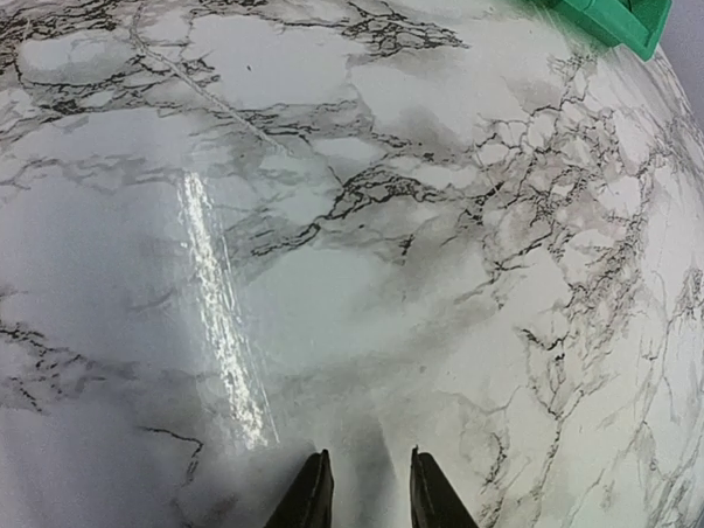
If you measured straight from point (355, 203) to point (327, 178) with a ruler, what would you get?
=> 1.2 centimetres
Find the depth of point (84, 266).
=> 8.3 centimetres
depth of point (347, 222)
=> 11.6 centimetres
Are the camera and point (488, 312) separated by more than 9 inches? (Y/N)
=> N
